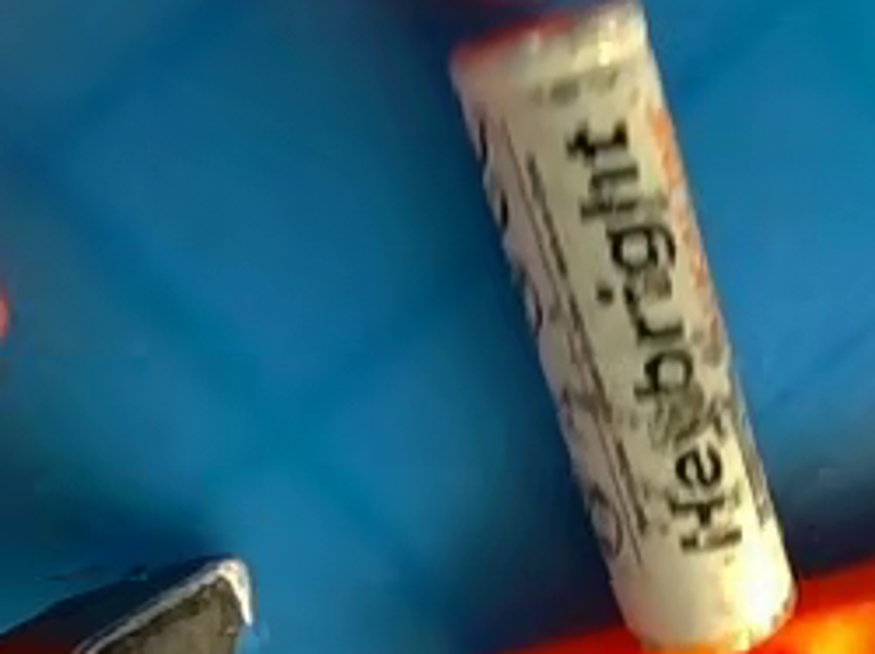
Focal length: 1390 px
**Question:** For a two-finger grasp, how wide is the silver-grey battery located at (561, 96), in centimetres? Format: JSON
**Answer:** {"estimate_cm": 1.2}

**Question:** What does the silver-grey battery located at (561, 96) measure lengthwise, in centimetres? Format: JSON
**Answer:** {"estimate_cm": 4.5}

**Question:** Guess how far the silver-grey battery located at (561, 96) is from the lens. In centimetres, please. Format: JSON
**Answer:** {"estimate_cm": 8.7}

